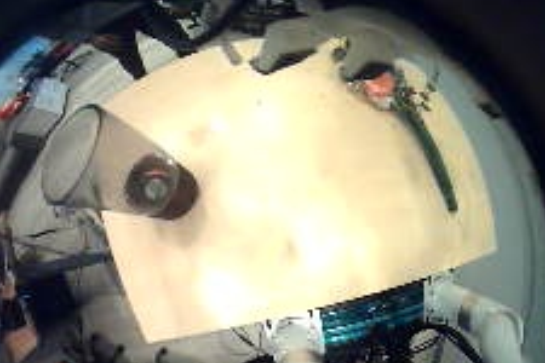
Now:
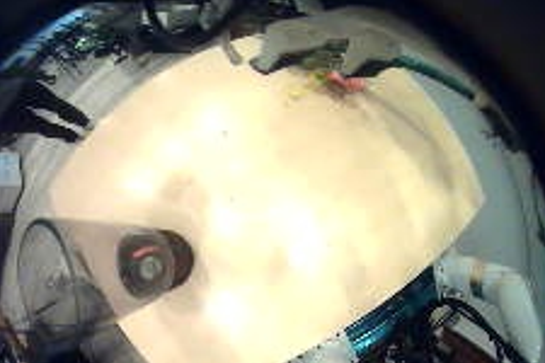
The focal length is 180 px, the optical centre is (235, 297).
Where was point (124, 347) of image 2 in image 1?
[110, 289]
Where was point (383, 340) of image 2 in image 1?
[357, 339]
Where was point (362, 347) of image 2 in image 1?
[333, 340]
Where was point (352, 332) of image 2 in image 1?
[326, 320]
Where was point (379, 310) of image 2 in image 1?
[360, 305]
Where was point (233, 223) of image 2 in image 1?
[243, 177]
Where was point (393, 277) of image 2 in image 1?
[383, 274]
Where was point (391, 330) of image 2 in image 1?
[367, 333]
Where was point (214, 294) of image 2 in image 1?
[206, 235]
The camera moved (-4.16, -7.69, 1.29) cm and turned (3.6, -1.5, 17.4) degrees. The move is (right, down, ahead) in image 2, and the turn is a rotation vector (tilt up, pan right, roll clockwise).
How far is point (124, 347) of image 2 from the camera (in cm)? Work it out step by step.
In image 1: (110, 289)
Lens distortion: too large to triangulate
Depth by eye ≈ 132.9 cm
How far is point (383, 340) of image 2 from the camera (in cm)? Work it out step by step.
In image 1: (357, 339)
Lens distortion: too large to triangulate
Depth by eye ≈ 41.8 cm
